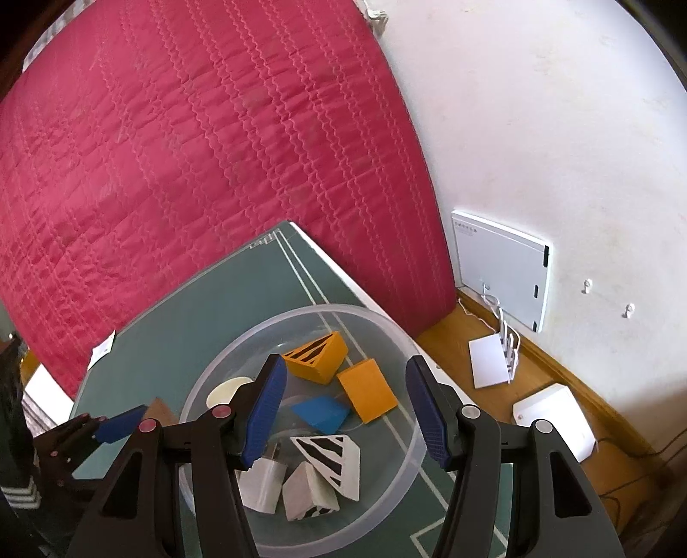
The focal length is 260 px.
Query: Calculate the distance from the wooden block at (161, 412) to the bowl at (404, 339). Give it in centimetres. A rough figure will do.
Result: Around 20 cm.
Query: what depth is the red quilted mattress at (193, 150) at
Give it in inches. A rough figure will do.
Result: Around 21 in.
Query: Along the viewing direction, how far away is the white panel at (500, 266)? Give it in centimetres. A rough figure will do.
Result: Around 74 cm.
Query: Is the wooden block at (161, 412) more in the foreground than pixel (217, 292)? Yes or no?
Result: Yes.
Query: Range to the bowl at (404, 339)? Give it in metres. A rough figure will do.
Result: Around 0.19 m.
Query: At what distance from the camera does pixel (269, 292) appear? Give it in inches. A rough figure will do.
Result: Around 16 in.
